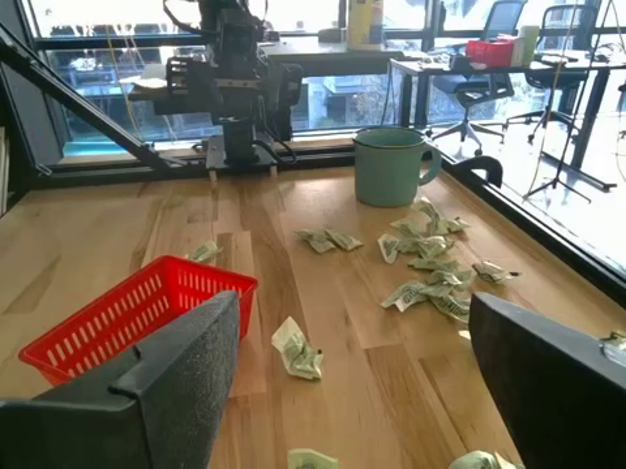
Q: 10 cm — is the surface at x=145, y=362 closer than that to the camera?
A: Yes.
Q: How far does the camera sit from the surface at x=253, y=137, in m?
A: Around 0.752 m.
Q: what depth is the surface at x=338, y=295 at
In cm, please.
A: Around 45.6 cm.
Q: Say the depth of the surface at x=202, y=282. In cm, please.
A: Around 40.4 cm.
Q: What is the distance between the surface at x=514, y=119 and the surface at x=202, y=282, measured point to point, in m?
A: Around 3.670 m.
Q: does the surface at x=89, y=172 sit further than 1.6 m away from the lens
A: No.
